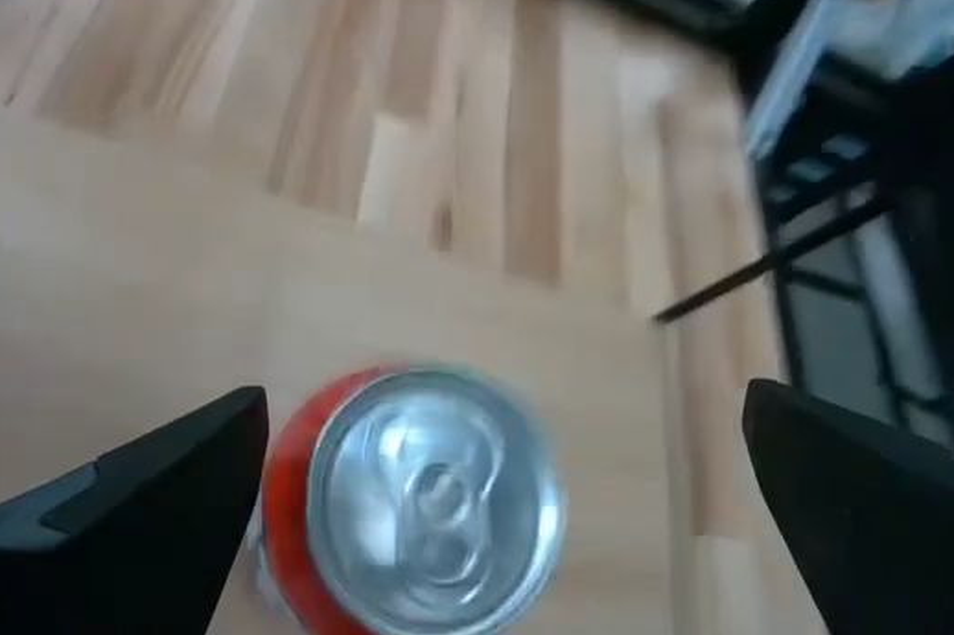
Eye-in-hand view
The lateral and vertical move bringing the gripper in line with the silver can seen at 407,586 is 1.7cm to the left and 3.4cm down.
